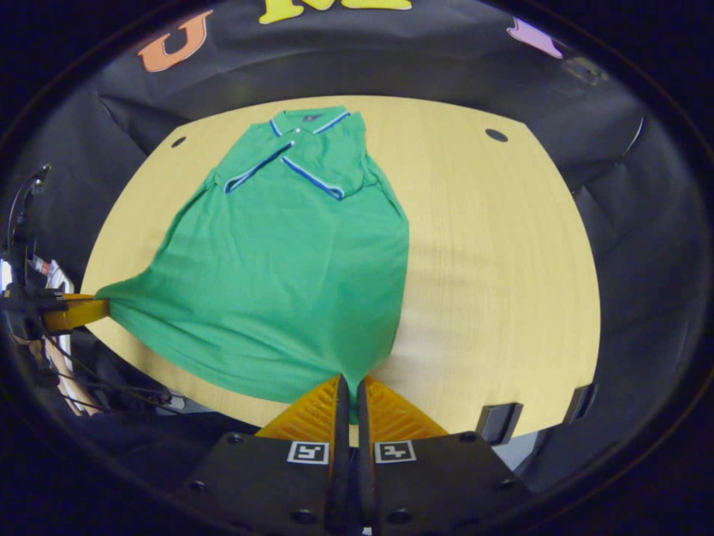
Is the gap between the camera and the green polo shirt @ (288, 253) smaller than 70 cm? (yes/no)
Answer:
yes
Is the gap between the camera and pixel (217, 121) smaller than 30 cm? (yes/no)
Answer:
no
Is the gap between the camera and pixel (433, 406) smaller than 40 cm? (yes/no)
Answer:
yes
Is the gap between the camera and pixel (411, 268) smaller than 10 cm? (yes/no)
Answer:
no
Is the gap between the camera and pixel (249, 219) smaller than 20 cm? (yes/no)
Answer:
no
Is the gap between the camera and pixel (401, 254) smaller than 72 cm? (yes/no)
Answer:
yes
